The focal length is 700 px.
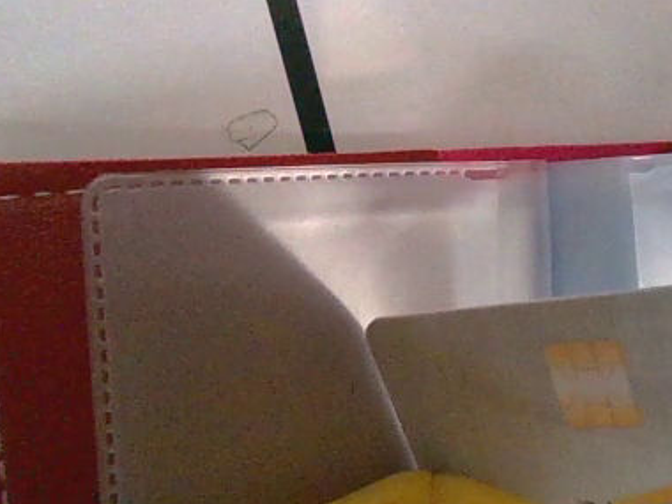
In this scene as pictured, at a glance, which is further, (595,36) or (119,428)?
(595,36)

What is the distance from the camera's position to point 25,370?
71 millimetres

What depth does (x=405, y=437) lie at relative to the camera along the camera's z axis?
90 millimetres

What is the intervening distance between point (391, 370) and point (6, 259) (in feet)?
0.143

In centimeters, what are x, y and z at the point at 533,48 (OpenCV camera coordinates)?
(3.0, -3.1, 10.4)

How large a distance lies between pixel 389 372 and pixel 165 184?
3.4cm

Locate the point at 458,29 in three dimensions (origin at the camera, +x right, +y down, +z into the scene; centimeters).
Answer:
(1.8, -3.2, 9.9)

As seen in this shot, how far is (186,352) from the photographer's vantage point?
78mm

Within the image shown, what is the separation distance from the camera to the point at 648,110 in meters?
0.114

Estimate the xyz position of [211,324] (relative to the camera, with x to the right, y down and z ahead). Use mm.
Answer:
(-14, 8, 79)

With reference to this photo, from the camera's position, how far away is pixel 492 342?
2.98 inches

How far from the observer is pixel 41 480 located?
72 mm

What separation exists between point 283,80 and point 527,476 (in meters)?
0.057

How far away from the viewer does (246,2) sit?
0.285 ft

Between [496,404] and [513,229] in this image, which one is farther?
[513,229]

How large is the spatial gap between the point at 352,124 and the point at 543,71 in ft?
0.111

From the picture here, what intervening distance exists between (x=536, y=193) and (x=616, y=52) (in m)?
0.031

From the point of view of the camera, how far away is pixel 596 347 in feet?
0.226

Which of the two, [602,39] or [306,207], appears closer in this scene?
[306,207]

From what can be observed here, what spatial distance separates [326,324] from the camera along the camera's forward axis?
0.086m
